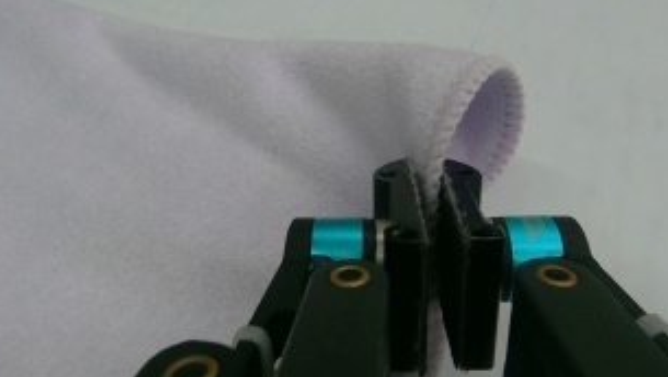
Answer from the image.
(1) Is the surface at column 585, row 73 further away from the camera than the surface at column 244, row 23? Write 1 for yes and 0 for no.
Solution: 0
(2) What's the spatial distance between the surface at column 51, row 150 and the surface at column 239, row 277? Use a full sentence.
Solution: In the real scene, the surface at column 51, row 150 and the surface at column 239, row 277 are separated by 0.098 m, point to point.
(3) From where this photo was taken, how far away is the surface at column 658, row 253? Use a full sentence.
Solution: The depth of the surface at column 658, row 253 is 0.129 m.
